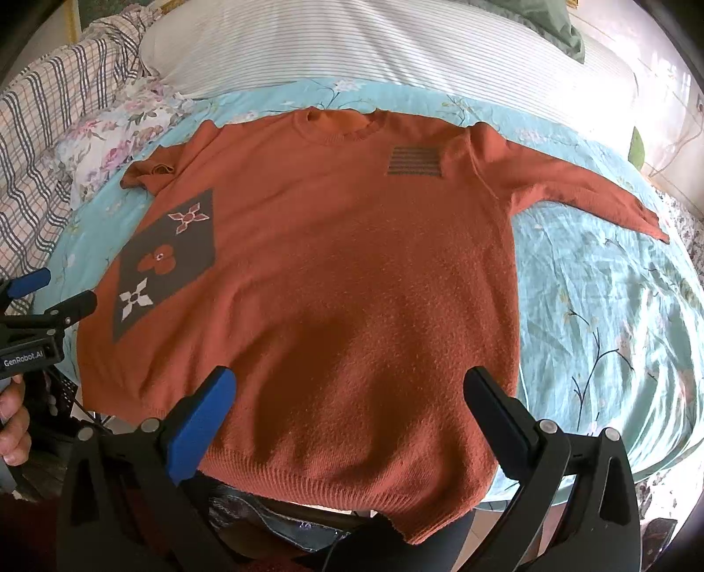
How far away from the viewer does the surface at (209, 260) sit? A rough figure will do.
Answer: 27 cm
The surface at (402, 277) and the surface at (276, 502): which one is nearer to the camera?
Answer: the surface at (402, 277)
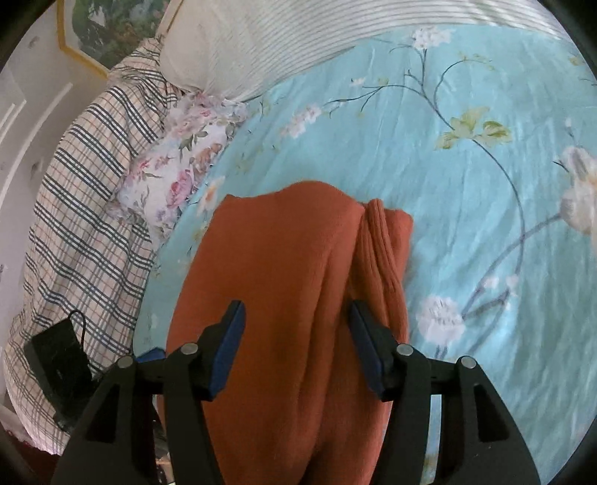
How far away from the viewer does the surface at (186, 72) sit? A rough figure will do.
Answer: 44 cm
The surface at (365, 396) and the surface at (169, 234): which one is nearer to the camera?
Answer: the surface at (365, 396)
